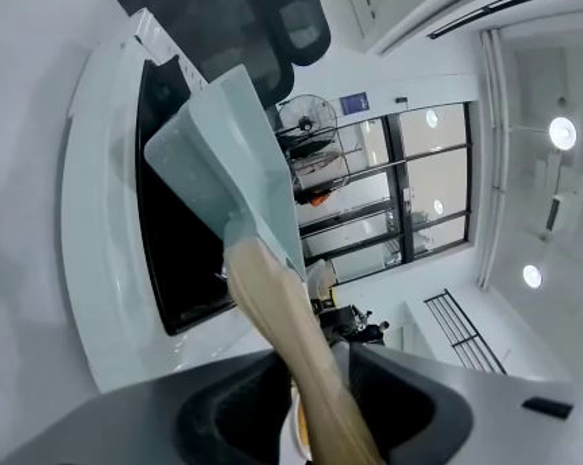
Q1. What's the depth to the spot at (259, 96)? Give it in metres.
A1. 0.547

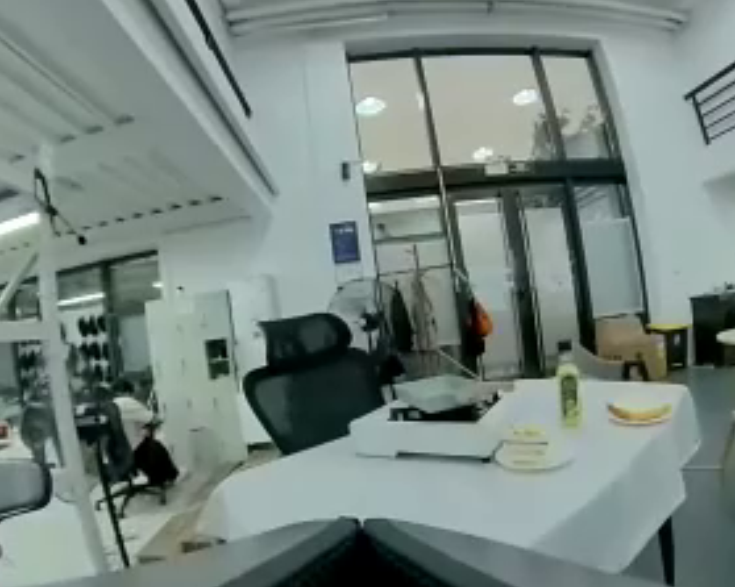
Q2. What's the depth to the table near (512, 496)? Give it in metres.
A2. 0.576

